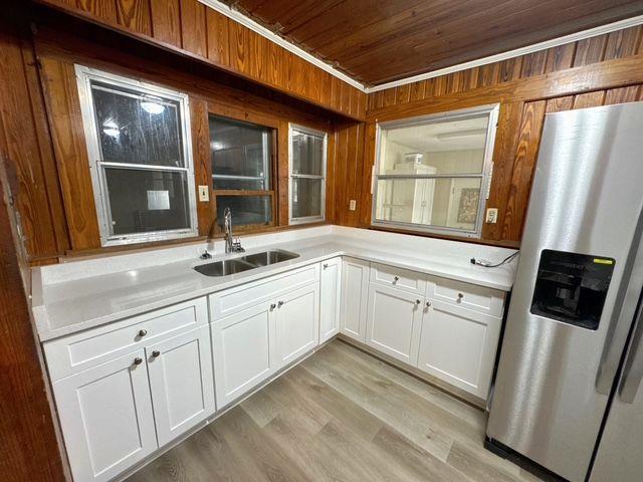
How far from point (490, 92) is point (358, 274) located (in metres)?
1.64

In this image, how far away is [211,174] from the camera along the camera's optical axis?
1786mm

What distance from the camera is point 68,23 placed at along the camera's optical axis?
118 cm

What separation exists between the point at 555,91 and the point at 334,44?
1.44 metres

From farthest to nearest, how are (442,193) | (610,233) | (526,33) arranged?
(442,193) > (526,33) > (610,233)

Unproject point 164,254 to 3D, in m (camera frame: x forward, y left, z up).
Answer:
(1.66, 1.00, -0.09)

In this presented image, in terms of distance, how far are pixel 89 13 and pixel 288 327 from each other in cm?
190

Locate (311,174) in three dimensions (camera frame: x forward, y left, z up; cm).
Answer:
(262, 10, 67)

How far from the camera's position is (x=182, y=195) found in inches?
66.9

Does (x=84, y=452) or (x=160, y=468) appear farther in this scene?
(x=160, y=468)

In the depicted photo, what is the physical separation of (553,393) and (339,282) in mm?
1453

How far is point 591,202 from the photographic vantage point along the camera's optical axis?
3.46ft

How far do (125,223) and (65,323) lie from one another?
690 millimetres

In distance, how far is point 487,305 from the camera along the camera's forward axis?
1579mm

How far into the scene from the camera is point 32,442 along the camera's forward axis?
0.59 m

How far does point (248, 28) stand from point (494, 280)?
2.11 metres

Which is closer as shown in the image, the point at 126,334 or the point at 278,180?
the point at 126,334

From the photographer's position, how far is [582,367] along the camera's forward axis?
3.77 ft

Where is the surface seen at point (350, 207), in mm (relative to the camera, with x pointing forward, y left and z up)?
(2729, -301, 354)

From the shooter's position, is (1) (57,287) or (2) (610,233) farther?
(1) (57,287)

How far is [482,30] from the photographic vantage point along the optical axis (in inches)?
61.9

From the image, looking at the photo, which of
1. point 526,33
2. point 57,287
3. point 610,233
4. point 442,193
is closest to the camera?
point 610,233

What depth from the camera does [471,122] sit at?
2053mm
